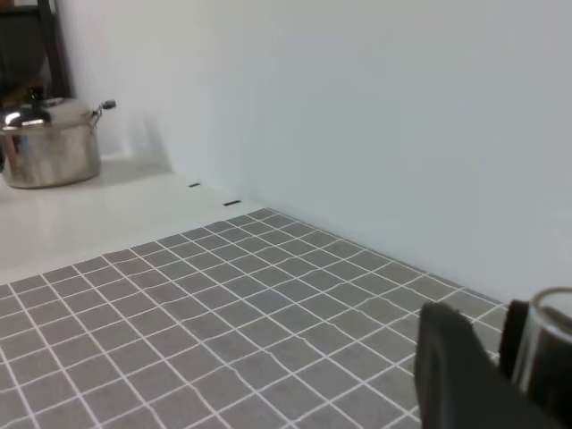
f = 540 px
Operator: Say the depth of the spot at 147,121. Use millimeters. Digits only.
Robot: 1218
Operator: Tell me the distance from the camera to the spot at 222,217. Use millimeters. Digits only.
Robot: 878
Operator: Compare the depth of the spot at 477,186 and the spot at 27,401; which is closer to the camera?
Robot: spot at 27,401
